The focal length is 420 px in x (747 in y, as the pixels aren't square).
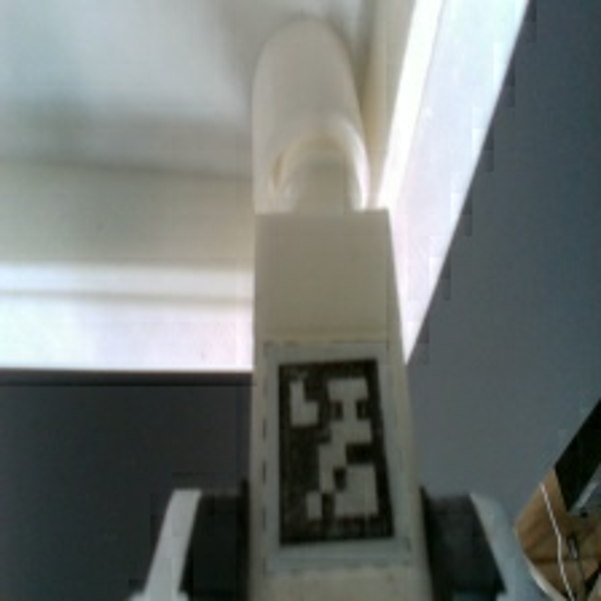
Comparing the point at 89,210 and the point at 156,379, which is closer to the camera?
the point at 89,210

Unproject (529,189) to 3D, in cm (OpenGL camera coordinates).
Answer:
(8.9, 2.4, -16.8)

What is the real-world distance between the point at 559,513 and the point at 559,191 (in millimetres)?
1855

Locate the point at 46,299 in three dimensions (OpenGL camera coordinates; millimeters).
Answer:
(-78, -1, -128)

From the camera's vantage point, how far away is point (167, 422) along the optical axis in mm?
212

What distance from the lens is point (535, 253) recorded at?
0.608ft

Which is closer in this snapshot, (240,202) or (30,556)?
(240,202)

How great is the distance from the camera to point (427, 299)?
0.147 m

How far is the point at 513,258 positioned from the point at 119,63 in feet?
0.525

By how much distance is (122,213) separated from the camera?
0.441ft

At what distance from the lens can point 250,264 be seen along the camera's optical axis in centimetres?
13.4

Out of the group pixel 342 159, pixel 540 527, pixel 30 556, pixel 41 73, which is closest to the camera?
pixel 342 159

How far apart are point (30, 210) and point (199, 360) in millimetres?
57

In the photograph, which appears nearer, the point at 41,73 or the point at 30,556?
the point at 41,73

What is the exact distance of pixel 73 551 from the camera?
0.867ft

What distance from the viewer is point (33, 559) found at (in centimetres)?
26.3

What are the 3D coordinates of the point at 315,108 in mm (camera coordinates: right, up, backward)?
(3, 27, -107)

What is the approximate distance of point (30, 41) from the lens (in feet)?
0.392

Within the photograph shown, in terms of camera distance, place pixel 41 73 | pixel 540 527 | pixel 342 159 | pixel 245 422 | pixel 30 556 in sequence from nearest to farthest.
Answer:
1. pixel 342 159
2. pixel 41 73
3. pixel 245 422
4. pixel 30 556
5. pixel 540 527

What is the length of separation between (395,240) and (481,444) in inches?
6.16

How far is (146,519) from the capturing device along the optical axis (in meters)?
0.255

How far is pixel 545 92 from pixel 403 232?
2.53 inches

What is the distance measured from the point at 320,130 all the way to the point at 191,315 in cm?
6.1
